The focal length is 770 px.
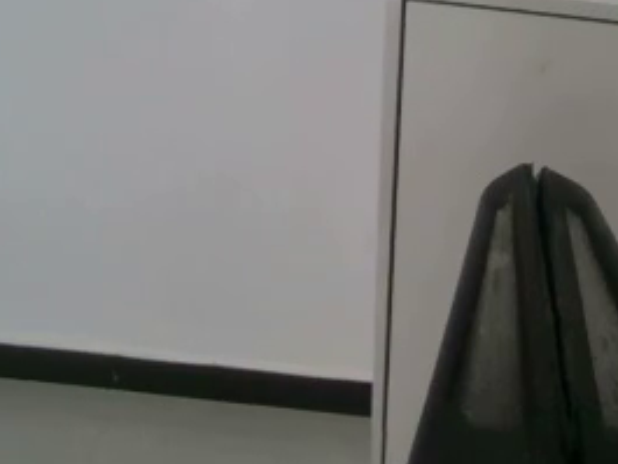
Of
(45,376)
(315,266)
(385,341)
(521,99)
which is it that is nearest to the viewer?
(521,99)

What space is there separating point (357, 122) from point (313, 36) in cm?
10.1

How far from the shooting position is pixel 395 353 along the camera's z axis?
596 mm

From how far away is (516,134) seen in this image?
0.454m

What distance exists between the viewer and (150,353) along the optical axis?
1.095 meters

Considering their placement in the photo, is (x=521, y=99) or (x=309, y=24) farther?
(x=309, y=24)

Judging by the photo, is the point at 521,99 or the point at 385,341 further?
the point at 385,341

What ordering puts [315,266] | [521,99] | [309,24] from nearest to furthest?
[521,99] < [309,24] < [315,266]

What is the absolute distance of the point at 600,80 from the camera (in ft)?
1.384

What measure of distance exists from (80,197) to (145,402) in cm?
33.9

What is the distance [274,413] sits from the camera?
1.107 metres

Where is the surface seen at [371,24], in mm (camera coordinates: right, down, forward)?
(61, -197, 728)

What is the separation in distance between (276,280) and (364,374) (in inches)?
7.57

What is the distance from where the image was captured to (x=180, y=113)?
840mm

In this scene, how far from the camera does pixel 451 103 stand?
449 millimetres

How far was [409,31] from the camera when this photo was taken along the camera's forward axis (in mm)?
425

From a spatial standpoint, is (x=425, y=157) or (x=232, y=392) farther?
(x=232, y=392)

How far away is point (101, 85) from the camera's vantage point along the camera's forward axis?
84.1 cm

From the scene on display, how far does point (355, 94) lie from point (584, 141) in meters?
0.361

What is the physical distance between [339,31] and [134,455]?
0.642m

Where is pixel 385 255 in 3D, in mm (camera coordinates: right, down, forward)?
(53, 16, 522)

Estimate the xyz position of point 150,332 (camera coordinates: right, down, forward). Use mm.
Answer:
(-200, 131, 1069)
